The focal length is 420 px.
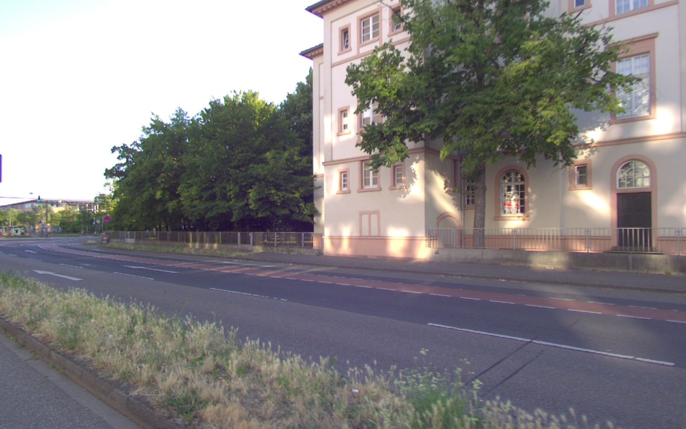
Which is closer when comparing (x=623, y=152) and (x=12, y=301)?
(x=12, y=301)

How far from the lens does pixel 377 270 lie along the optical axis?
1630 cm

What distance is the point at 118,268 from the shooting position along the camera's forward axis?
54.2 ft

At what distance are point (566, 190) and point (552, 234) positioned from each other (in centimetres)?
196

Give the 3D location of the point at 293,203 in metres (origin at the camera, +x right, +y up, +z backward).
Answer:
(-3.18, 0.69, -26.57)

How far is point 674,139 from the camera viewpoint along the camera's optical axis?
1683 cm

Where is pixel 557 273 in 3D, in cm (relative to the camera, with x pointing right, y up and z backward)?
(688, -183, -1420)

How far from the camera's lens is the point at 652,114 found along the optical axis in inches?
681

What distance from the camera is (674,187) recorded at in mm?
16793

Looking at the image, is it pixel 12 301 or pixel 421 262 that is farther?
pixel 421 262

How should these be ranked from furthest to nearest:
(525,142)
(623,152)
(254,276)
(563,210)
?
(563,210)
(623,152)
(525,142)
(254,276)

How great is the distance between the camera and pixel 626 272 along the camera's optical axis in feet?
45.9

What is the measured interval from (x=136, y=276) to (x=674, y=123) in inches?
795

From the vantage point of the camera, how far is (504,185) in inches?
803

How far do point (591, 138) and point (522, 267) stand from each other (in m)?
6.77

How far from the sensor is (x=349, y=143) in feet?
69.8

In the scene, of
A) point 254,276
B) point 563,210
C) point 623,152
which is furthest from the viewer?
point 563,210

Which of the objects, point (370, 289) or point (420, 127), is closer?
point (370, 289)

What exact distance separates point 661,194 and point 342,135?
13.3 metres

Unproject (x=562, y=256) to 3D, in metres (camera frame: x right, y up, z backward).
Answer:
(7.55, -1.42, -15.22)

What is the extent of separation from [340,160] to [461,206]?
6397mm

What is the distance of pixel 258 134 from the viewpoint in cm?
3022

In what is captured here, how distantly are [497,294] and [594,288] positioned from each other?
3.60 meters
